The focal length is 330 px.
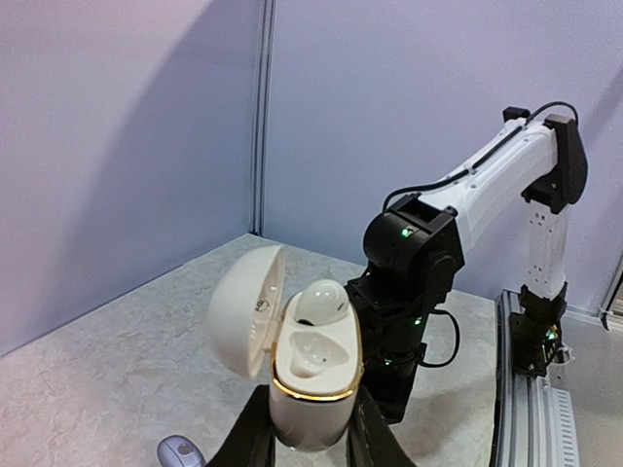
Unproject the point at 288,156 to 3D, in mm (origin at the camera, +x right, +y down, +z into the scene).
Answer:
(-57, -204, 920)

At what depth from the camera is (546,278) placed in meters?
0.420

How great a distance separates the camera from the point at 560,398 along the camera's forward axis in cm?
38.9

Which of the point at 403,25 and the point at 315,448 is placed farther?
the point at 403,25

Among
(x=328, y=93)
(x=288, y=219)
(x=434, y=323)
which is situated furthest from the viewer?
(x=288, y=219)

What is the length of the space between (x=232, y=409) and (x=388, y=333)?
0.248 meters

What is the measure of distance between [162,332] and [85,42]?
20.70 inches

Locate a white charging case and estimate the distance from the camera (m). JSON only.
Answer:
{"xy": [311, 388], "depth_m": 0.067}

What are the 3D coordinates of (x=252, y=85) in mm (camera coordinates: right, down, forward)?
(-157, -402, 863)

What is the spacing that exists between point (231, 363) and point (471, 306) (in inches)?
27.90

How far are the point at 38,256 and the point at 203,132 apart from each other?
0.466m

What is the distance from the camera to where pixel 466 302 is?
0.679 meters

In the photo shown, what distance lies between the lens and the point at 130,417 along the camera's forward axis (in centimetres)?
34.3

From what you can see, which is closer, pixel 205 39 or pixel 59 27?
pixel 59 27

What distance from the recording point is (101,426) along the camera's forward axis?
31.8cm

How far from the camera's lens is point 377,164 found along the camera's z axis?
2.639 feet

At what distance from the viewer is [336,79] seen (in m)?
0.790

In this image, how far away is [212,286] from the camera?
68.0 centimetres
